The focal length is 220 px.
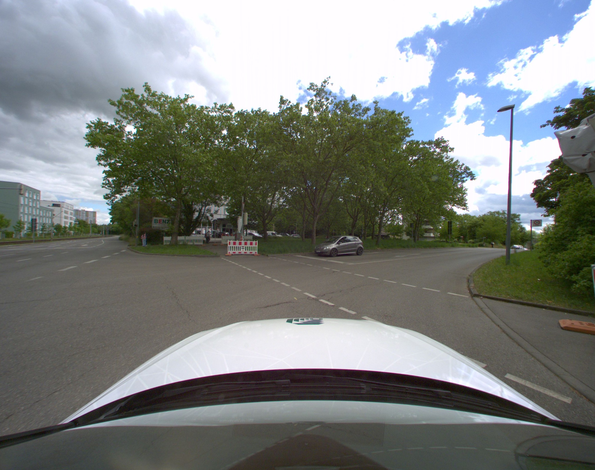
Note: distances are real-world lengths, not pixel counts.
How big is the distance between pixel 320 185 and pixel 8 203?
112m

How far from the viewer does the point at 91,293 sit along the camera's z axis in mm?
5654

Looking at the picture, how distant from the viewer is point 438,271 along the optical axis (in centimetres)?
982

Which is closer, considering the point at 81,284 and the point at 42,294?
the point at 42,294

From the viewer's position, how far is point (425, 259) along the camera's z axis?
14.6 m

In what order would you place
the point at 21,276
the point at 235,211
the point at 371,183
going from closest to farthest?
the point at 21,276
the point at 371,183
the point at 235,211

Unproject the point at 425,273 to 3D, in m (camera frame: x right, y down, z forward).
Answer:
(5.07, 1.63, 9.14)

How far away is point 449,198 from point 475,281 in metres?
30.5

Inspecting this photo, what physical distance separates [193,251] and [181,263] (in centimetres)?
517

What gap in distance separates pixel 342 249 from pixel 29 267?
16.8m

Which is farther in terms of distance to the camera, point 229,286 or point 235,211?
point 235,211

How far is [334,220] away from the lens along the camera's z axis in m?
52.9

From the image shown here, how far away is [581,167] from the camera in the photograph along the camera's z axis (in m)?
2.80

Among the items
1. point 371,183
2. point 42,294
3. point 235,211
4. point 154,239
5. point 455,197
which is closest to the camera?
point 42,294

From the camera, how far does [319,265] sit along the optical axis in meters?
11.3

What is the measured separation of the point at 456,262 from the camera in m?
13.1

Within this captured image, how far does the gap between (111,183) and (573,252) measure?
28961 millimetres

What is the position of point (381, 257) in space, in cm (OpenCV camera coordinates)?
(573, 168, 1601)

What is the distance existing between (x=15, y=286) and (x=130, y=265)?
4.38 metres

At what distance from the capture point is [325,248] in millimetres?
16422

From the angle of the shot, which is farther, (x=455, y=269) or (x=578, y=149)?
(x=455, y=269)

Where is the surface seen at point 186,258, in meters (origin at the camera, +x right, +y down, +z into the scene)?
(-7.53, 1.58, 14.50)

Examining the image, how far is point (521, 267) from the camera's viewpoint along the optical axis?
9.70 m
